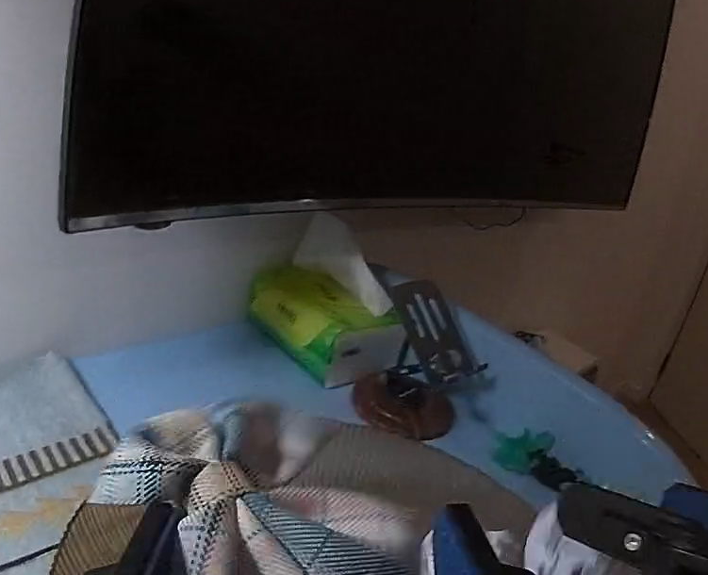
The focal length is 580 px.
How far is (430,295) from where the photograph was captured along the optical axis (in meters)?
0.501

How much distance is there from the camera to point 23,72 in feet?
1.094

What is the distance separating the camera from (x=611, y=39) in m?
0.691

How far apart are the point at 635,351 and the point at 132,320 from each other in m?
1.937

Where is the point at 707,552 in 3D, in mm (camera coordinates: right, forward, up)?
(86, 109, -59)

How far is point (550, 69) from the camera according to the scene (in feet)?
1.981

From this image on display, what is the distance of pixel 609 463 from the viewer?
432 mm

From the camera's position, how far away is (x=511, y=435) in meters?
0.493

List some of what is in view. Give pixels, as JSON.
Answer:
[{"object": "plaid cloth", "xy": [271, 530]}]

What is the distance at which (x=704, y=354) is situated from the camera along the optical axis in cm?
207.6

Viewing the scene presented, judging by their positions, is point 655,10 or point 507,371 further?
point 655,10

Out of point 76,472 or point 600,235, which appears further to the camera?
point 600,235

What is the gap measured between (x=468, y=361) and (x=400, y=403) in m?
0.070

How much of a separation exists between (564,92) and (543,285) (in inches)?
18.89

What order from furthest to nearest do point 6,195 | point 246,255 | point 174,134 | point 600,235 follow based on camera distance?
point 600,235, point 246,255, point 6,195, point 174,134

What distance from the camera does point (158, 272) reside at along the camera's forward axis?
0.487 meters

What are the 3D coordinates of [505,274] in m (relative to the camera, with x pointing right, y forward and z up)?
(0.246, 0.924, 0.024)

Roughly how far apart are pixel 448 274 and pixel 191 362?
0.420 metres
